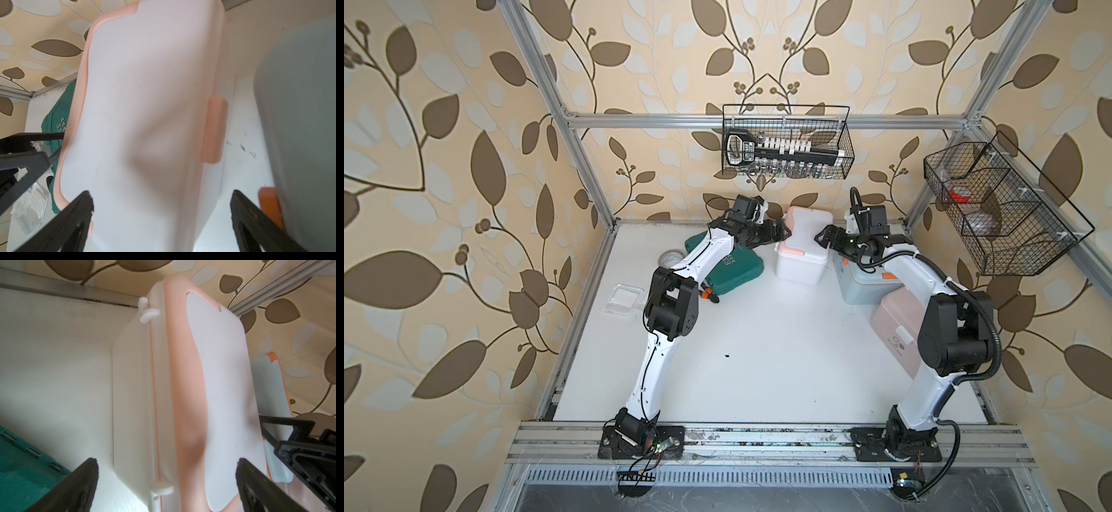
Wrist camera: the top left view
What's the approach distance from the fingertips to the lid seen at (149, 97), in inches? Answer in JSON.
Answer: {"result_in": 2.0}
